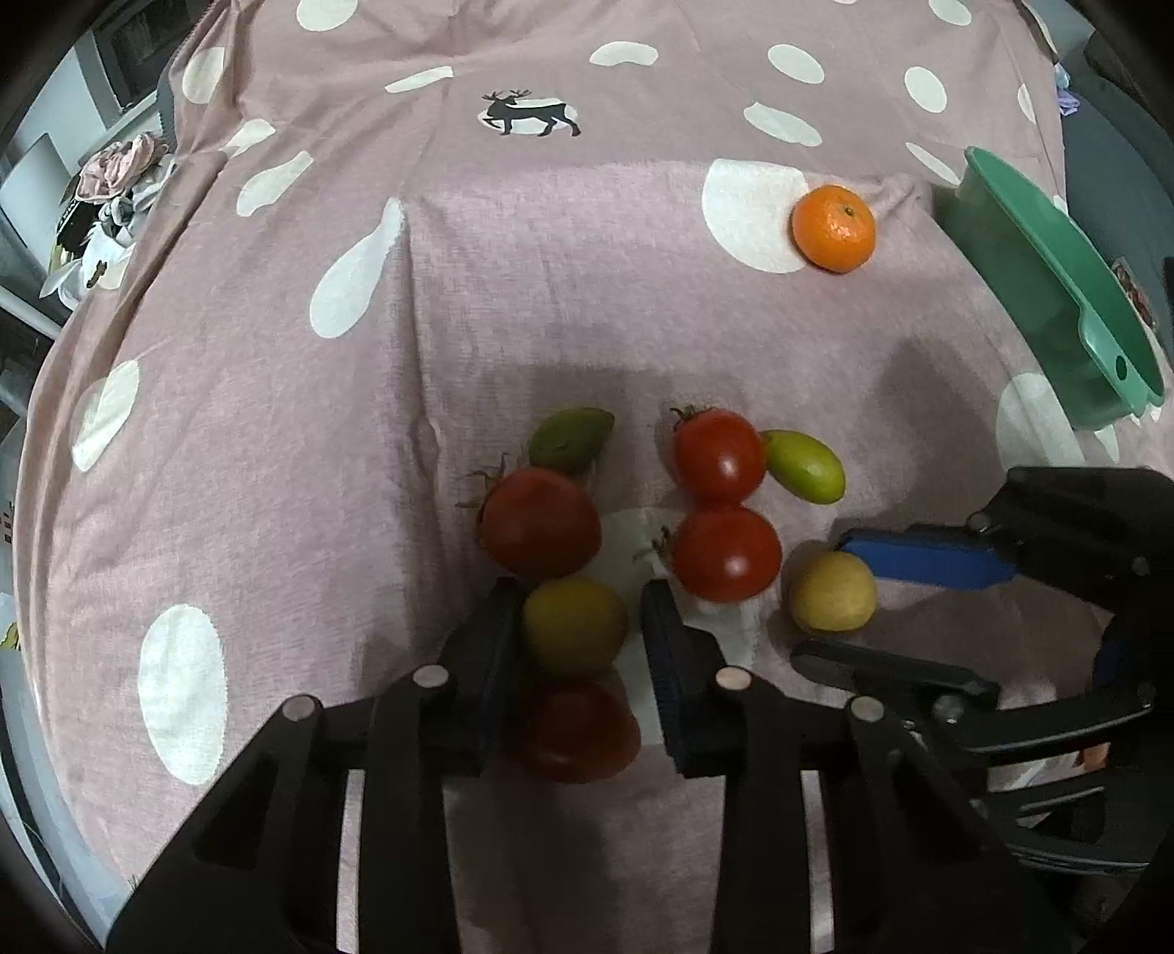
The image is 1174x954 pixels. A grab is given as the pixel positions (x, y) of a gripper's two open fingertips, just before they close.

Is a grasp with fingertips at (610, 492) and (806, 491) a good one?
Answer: No

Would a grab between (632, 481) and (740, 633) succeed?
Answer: Yes

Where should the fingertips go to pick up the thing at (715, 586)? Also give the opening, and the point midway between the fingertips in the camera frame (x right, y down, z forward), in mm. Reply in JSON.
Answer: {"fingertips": [[686, 402], [736, 631]], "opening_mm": 75, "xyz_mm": [38, 9, 133]}

